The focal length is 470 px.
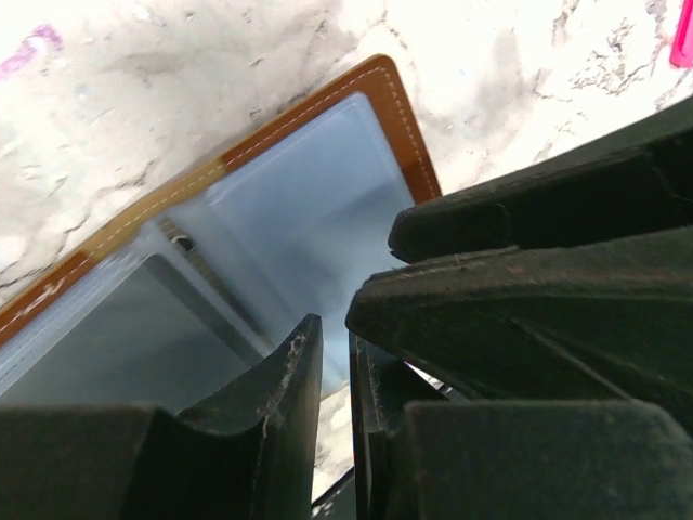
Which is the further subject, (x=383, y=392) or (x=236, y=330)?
(x=236, y=330)

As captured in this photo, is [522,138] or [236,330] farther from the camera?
[522,138]

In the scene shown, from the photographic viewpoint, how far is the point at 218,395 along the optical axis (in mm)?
84

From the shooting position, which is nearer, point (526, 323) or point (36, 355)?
point (526, 323)

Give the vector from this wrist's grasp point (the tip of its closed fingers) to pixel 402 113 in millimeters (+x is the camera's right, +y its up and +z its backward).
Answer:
(22, 72, -16)

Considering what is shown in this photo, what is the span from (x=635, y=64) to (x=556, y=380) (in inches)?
10.80

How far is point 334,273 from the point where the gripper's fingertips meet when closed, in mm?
18

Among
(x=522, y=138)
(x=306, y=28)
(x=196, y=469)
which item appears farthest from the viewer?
(x=522, y=138)

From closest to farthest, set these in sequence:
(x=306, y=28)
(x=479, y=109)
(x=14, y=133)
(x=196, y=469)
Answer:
(x=196, y=469)
(x=14, y=133)
(x=306, y=28)
(x=479, y=109)

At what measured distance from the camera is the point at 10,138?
11.0 centimetres

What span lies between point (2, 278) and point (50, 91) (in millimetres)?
47

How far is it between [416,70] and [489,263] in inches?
4.58

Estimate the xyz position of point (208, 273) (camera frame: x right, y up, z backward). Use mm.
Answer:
(-41, -4, -141)

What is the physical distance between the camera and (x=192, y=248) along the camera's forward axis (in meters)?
0.14

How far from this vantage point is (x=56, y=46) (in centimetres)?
11.0

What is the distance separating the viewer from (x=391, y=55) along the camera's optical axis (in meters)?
0.17

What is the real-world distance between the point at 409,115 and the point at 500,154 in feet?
0.24

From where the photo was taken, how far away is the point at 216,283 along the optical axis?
0.14 meters

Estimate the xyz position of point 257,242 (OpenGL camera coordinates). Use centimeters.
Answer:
(-2.7, 0.5, -14.3)

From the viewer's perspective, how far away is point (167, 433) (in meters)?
0.04

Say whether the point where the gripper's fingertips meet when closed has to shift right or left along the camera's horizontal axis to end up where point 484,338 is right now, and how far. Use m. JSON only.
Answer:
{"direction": "right", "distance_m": 0.029}

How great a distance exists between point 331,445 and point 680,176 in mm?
168

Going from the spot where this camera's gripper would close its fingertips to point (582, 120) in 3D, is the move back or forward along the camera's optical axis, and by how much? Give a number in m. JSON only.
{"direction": "forward", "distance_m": 0.111}

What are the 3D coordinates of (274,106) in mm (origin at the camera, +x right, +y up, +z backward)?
(-22, 47, -147)

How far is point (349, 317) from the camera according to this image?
0.346ft

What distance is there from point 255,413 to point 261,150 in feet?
0.29

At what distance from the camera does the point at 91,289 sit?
12.4 centimetres
